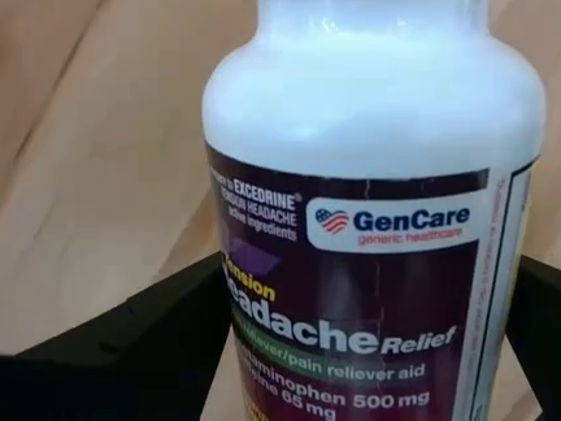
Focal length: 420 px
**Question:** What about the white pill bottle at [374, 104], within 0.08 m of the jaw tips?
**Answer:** yes

